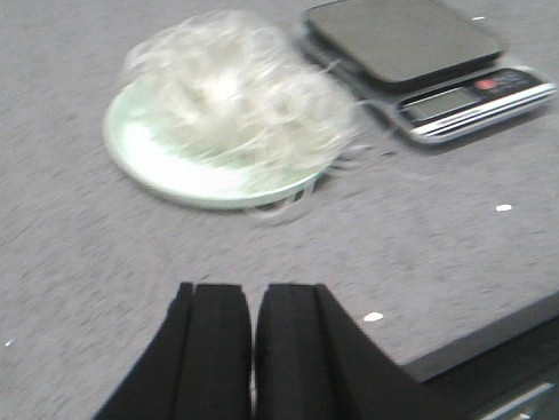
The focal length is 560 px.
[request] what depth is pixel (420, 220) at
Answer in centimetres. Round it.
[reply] 39 centimetres or so.
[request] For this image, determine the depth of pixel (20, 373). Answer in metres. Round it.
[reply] Roughly 0.30 metres.
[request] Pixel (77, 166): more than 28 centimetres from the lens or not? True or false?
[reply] true
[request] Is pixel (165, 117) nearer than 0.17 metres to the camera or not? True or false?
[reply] false
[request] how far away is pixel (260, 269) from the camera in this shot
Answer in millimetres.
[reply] I'd estimate 351 millimetres.
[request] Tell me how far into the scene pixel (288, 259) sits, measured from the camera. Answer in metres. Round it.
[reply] Pixel (288, 259) sits about 0.36 metres away.
